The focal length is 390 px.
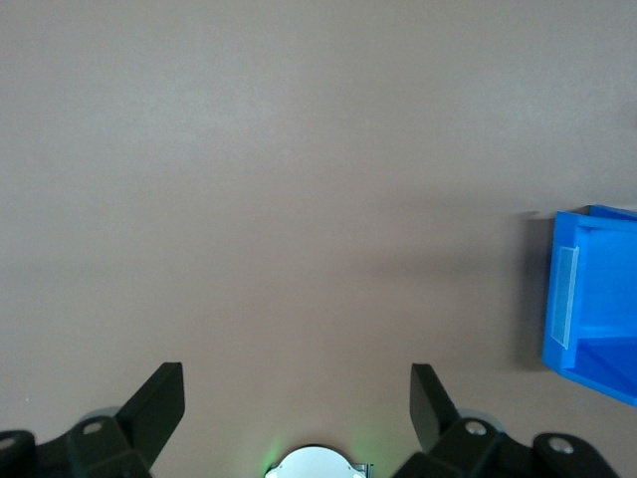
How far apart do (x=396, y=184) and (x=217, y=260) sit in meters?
0.310

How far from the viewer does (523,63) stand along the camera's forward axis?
55.3cm

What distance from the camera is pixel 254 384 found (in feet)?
2.226

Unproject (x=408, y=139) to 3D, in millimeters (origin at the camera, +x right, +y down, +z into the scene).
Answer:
(130, -155, 576)

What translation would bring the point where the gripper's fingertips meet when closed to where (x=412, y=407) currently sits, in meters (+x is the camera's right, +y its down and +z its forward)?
(0.046, 0.002, -0.015)

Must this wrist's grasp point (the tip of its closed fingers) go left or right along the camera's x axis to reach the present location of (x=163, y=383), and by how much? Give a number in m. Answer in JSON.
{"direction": "left", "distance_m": 0.044}

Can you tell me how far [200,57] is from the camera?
558 millimetres

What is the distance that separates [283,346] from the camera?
0.659 meters

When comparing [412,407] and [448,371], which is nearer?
[412,407]

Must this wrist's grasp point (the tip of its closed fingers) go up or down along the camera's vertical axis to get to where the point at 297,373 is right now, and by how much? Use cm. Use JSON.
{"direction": "down", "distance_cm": 16.5}

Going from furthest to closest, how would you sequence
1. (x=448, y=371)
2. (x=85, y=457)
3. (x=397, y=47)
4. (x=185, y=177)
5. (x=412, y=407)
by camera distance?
(x=448, y=371) → (x=185, y=177) → (x=397, y=47) → (x=412, y=407) → (x=85, y=457)

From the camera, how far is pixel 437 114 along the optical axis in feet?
1.860

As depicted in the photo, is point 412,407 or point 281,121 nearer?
point 412,407

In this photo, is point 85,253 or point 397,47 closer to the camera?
point 397,47

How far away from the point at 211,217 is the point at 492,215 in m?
0.439

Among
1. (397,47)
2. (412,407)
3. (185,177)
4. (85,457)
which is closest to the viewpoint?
(85,457)

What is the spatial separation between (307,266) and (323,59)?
0.312 meters

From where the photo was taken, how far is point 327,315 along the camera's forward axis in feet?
2.105

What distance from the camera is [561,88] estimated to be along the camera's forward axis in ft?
1.832

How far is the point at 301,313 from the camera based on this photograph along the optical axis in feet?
2.111

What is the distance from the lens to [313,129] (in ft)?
1.892

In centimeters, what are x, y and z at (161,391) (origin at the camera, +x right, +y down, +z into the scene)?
(-5.5, 5.1, 13.2)

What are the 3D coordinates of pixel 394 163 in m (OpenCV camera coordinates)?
(0.111, -0.120, 0.584)

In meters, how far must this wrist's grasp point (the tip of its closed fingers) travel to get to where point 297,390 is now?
0.551

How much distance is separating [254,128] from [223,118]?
0.049 metres

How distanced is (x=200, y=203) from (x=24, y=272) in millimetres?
333

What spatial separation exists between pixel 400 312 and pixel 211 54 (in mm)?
490
